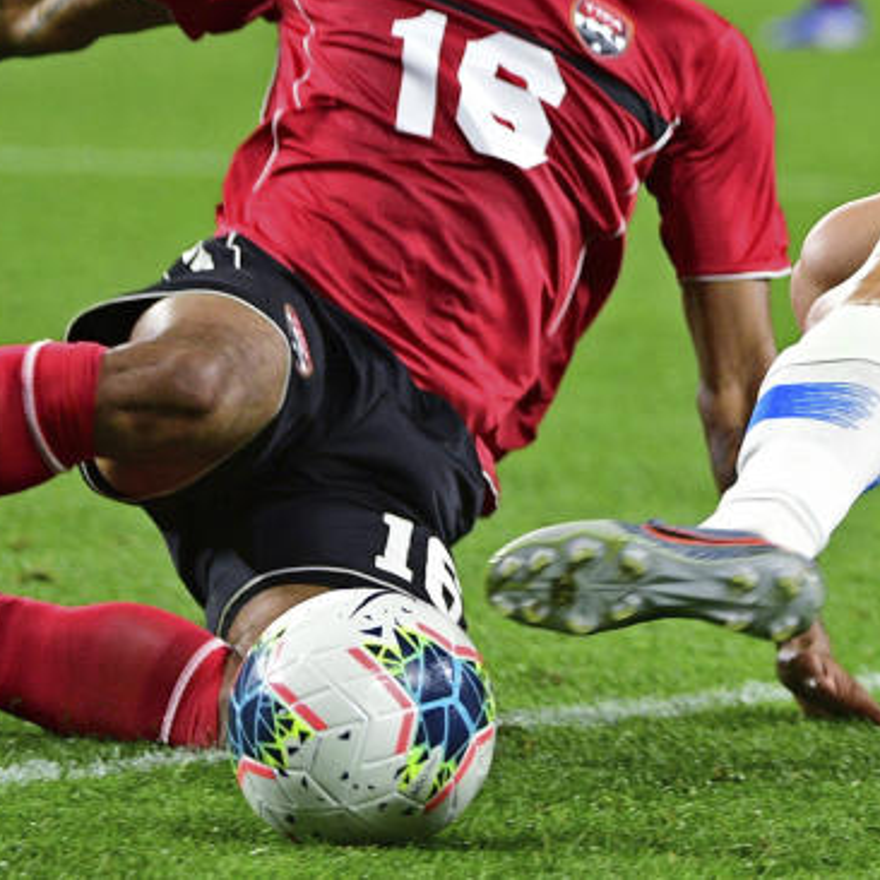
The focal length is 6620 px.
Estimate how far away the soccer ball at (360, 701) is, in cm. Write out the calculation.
Edges: (224, 716), (496, 716)
Actual span ≈ 28.9 cm
Span in pixels = 496 − 224 = 272 px
Distance = focal length × actual span ÷ span in pixels = 6620 × 28.9 ÷ 272 = 703.4 cm
